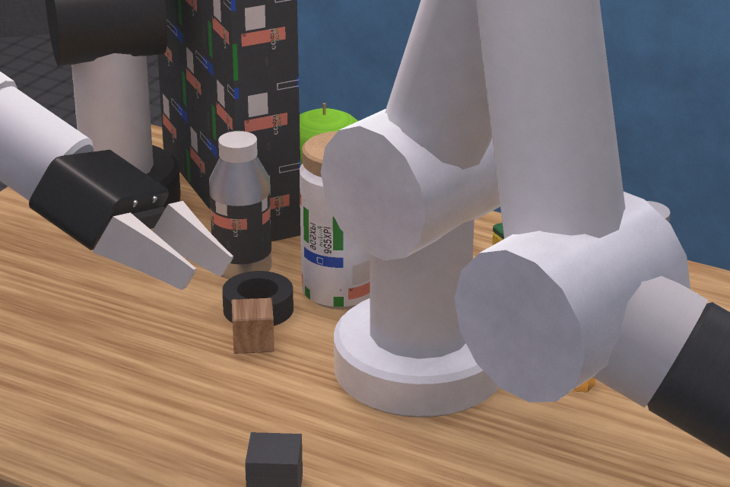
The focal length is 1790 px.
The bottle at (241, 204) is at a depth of 1.4 m.
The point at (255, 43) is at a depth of 1.4 m.
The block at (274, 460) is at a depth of 1.2 m.
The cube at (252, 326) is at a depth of 1.3 m.
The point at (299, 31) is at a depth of 2.0 m.
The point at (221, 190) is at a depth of 1.4 m.
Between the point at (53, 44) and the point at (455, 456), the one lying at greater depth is the point at (53, 44).
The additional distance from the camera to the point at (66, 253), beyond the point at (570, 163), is 0.4 m.
